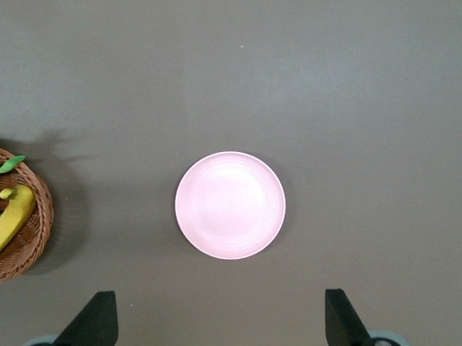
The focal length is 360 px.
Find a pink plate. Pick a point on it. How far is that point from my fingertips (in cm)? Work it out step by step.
Where the fingertips would meet: at (221, 297), depth ≈ 16.4 cm
Pink plate: at (229, 198), depth ≈ 64.9 cm
Forward = object depth - fingertip depth = 64.9 - 16.4 = 48.5 cm
Right of the fingertips ≈ -1.7 cm
Down from the fingertips ≈ -0.5 cm
Straight-line distance = √(forward² + right² + down²) = √(48.5² + (-1.7)² + (-0.5)²) = 48.5 cm
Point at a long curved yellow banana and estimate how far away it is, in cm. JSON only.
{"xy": [19, 196], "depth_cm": 58.6}
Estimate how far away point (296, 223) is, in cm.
66.5
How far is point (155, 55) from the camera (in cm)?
62.8
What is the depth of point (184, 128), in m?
0.64
